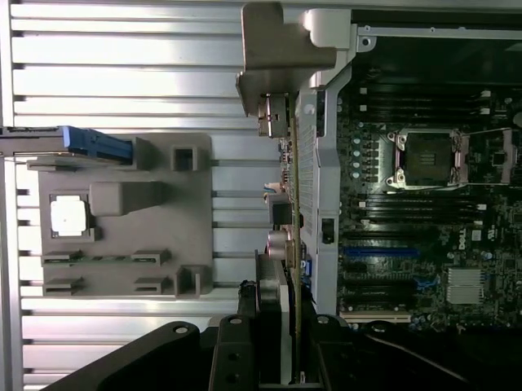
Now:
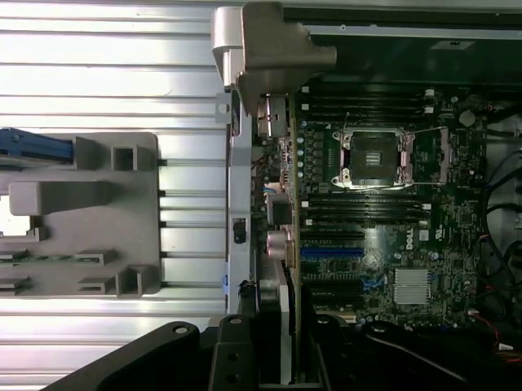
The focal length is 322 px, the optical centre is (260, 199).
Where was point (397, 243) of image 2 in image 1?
[450, 244]
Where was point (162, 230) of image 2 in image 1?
[215, 230]
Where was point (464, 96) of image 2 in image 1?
[518, 97]
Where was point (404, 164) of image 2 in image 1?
[458, 165]
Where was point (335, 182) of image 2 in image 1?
[390, 183]
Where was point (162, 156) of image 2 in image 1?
[216, 157]
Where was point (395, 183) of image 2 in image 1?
[448, 184]
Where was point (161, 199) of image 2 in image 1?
[214, 199]
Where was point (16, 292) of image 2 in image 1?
[72, 292]
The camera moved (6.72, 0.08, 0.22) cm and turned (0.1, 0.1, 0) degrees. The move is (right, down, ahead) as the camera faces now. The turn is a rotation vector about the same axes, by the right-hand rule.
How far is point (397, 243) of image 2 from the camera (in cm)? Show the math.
Match in image 1: (450, 244)
Lens distortion: small
Without the rotation = (450, 244) rotated by (-0.1, -0.1, 0) degrees = (449, 245)
Disparity in x = 449 − 397 = 52 px
Pixels from centre = 449 − 260 = 189 px
Depth = (focal length × move right − pixels from centre × move ahead) ÷ disparity = (322 × 6.72 − 189 × 0.22) ÷ 52 = (2163.84 − 41.58) ÷ 52 = 2122.26 ÷ 52 = 40.8 cm
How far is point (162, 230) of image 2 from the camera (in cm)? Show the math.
Match in image 1: (215, 230)
Lens distortion: small
Without the rotation = (215, 230) rotated by (-0.1, -0.1, 0) degrees = (214, 231)
Disparity in x = 214 − 162 = 52 px
Pixels from centre = 214 − 260 = -46 px
Depth = (focal length × move right − pixels from centre × move ahead) ÷ disparity = (322 × 6.72 − (-46) × 0.22) ÷ 52 = (2163.84 − (-10.12)) ÷ 52 = 2173.96 ÷ 52 = 41.8 cm
